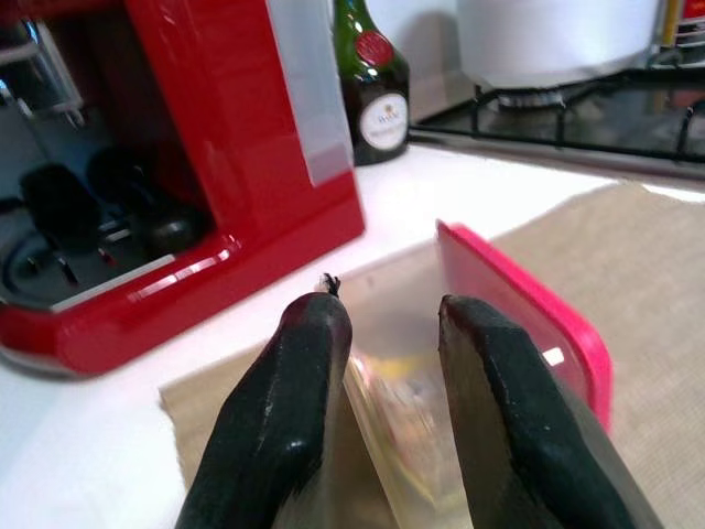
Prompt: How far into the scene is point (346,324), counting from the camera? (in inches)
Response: 3.5 inches

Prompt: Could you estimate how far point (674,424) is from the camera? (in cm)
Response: 16.5 centimeters

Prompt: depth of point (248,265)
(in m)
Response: 0.294 meters

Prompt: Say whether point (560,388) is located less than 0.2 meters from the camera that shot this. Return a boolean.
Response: true

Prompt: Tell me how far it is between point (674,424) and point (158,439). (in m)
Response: 0.221 meters

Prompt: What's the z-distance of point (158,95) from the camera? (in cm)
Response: 24.3 centimeters

